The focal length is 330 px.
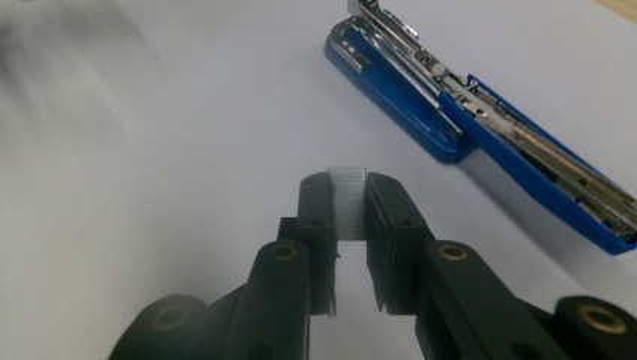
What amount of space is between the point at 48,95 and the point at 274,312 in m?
0.292

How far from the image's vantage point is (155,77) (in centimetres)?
25.2

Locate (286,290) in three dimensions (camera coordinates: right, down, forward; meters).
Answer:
(-0.006, 0.020, 0.059)

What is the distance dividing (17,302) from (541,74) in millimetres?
354

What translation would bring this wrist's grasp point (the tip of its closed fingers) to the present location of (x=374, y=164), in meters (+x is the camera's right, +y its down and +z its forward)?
(0.027, -0.016, 0.093)

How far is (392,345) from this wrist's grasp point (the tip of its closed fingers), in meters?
0.093

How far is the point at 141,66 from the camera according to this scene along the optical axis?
10.16 inches

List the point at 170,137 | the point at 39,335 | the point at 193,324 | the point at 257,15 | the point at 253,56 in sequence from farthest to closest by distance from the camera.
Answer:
the point at 257,15 > the point at 253,56 > the point at 170,137 > the point at 39,335 > the point at 193,324

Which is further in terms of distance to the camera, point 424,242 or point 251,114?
point 251,114

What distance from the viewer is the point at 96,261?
18.6 cm

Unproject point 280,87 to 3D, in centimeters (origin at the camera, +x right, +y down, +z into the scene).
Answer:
(-2.8, -6.7, 23.8)

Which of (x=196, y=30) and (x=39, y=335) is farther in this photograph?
(x=196, y=30)

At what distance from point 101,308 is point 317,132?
0.160 metres

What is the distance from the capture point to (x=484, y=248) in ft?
0.582

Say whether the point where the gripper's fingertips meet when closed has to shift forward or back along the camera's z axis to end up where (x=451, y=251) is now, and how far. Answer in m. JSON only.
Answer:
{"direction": "back", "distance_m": 0.042}

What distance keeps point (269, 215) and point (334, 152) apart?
57 mm

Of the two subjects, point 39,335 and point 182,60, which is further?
point 182,60

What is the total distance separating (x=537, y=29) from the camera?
24.7 cm

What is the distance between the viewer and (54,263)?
187mm

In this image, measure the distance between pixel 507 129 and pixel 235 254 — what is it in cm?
16.3

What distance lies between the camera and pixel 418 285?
0.238 feet

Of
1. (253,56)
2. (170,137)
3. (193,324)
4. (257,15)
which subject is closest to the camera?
(193,324)

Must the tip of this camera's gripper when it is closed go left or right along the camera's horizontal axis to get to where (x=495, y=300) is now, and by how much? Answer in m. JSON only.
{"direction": "right", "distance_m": 0.021}

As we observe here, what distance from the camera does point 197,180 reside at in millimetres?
207

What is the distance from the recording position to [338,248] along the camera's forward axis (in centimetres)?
18.3

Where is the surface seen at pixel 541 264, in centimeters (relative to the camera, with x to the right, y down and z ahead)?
(11.8, 4.5, 17.1)

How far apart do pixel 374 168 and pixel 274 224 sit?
70 millimetres
